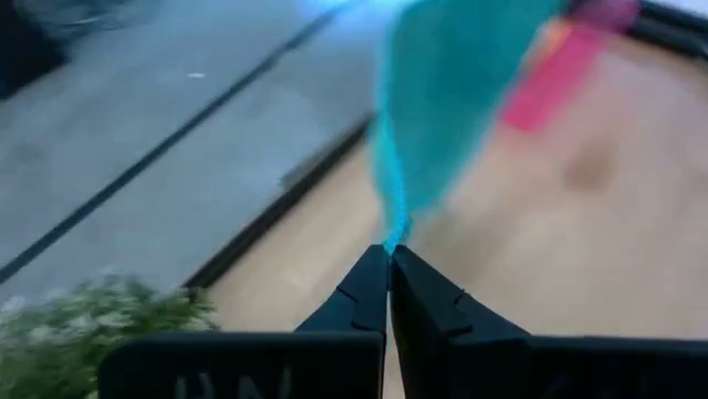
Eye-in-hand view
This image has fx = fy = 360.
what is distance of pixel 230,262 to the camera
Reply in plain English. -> It's 457 millimeters away.
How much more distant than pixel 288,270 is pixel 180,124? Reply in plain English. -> Pixel 180,124 is farther by 1342 millimeters.
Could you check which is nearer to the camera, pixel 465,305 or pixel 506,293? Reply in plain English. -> Pixel 465,305, it seems.
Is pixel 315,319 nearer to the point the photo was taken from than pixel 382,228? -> yes
